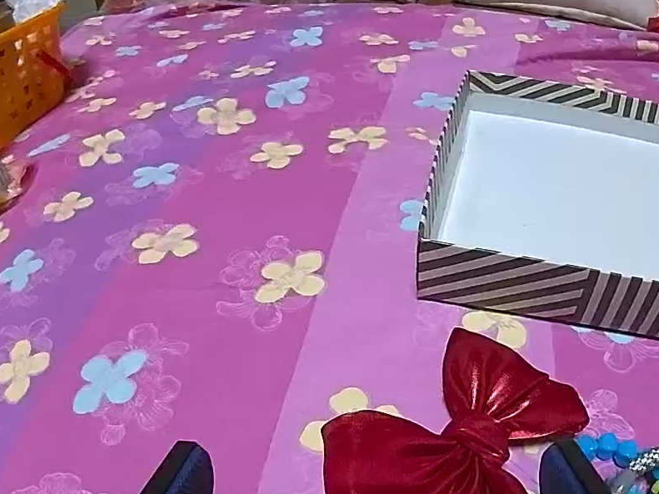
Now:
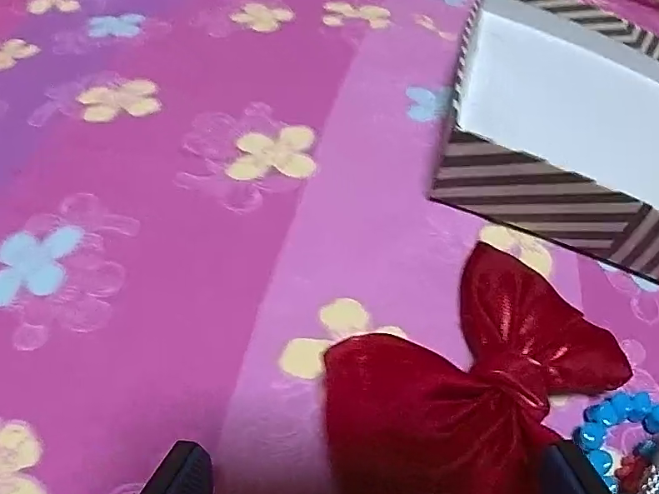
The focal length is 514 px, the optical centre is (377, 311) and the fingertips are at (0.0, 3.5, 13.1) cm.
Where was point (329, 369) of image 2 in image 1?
[326, 440]
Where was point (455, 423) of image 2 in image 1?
[428, 474]
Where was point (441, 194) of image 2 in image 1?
[424, 293]
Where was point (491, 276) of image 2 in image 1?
[461, 356]
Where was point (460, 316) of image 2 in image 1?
[443, 391]
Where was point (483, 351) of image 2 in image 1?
[455, 416]
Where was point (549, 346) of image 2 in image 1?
[511, 406]
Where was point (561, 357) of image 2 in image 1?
[518, 414]
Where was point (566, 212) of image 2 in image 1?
[529, 290]
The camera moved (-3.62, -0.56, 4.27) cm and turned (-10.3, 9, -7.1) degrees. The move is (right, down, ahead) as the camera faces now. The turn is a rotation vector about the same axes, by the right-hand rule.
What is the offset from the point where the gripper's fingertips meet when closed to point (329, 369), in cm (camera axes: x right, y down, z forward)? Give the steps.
In image 1: (326, 440)
Lens distortion: small
Corrected for the turn = (326, 440) rotated by (10.3, -9, 7.1) degrees = (235, 335)
Disparity in x = 235 - 329 = -94 px
Pixels from centre = 235 - 377 = -142 px
Depth = (focal length × move right - pixels from centre × move ahead) / disparity = (514 × (-3.62) - (-142) × 4.27) / (-94) = (-1860.68 - (-606.34)) / (-94) = -1254.34 / (-94) = 13.3 cm
Right of the camera = (x - centre x) × depth / focal length = (329 - 377) × 13.3 / 514 = -1.2 cm
Down from the camera = (y - centre y) × depth / focal length = (369 - 311) × 13.3 / 514 = 1.5 cm
From the fingertips = (right, down, depth) - fingertips = (-1.2, 1.5, 13.3) - (0.0, 3.5, 13.1) = (-1.2, -2.0, 0.2) cm
Between the fingers? no
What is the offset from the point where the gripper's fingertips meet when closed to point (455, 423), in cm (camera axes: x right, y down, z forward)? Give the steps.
In image 1: (428, 474)
Lens distortion: small
Corrected for the turn = (428, 474) rotated by (10.3, -9, 7.1) degrees = (333, 377)
Disparity in x = 333 - 455 = -122 px
Pixels from centre = 333 - 377 = -44 px
Depth = (focal length × move right - pixels from centre × move ahead) / disparity = (514 × (-3.62) - (-44) × 4.27) / (-122) = (-1860.68 - (-187.88)) / (-122) = -1672.8 / (-122) = 13.7 cm
Right of the camera = (x - centre x) × depth / focal length = (455 - 377) × 13.7 / 514 = 2.1 cm
Down from the camera = (y - centre y) × depth / focal length = (423 - 311) × 13.7 / 514 = 3.0 cm
From the fingertips = (right, down, depth) - fingertips = (2.1, 3.0, 13.7) - (0.0, 3.5, 13.1) = (2.1, -0.5, 0.6) cm
Between the fingers? maybe
